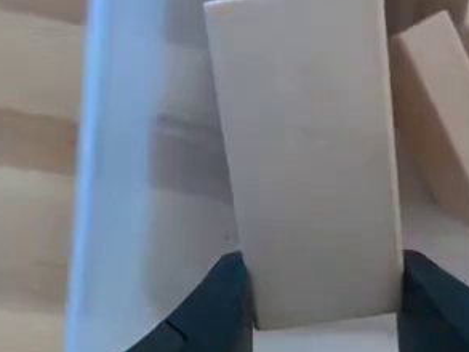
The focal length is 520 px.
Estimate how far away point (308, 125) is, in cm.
9.5
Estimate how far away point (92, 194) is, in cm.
15.8
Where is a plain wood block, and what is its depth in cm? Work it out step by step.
Position in the image: (296, 39)
Edges: (230, 167), (393, 143)
Apparent size = √((393 − 230)² + (167 − 143)²) = 165 px
Real size ≈ 3.0 cm
Distance = focal length × real size / apparent size = 520 × 3.0 / 165 = 9.5 cm
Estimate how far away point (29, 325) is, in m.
0.162
